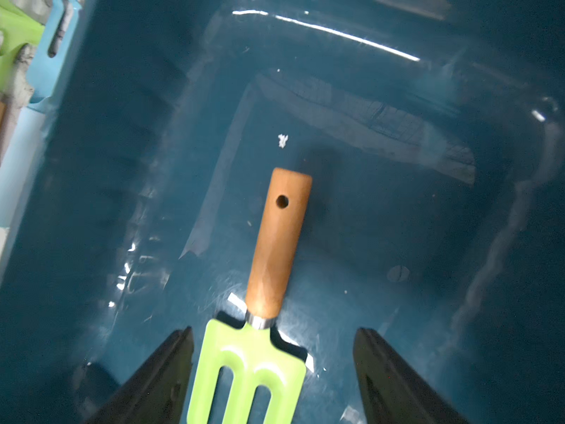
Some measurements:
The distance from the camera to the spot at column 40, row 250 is 0.128 m.
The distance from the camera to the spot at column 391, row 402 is 0.072 m.
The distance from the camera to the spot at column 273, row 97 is 0.154 m.
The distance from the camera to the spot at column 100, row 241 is 0.158 m.
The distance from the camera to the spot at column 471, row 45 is 0.117 m.
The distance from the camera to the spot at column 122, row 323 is 0.183 m.
